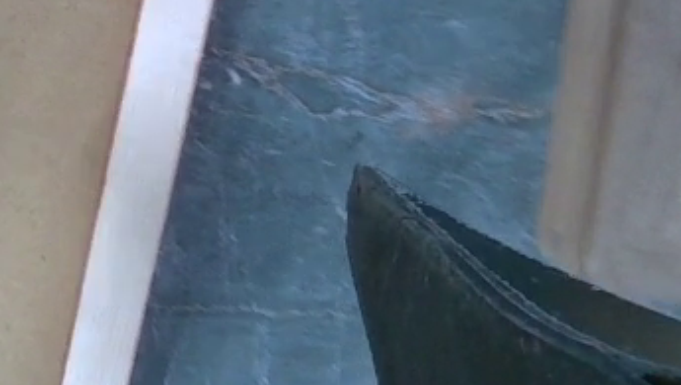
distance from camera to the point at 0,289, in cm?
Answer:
21 cm
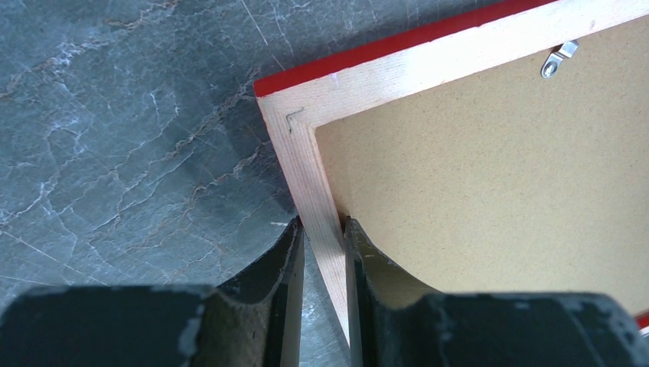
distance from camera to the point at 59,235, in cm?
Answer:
13 cm
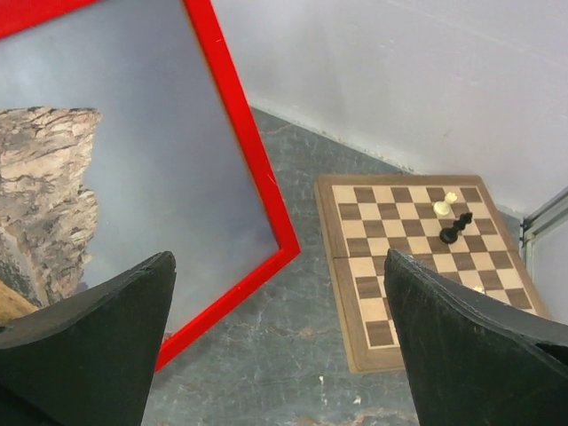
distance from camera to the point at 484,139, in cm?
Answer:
59 cm
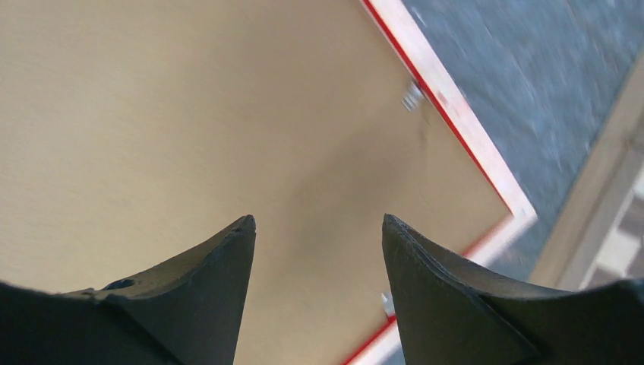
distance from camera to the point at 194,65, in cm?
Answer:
19 cm
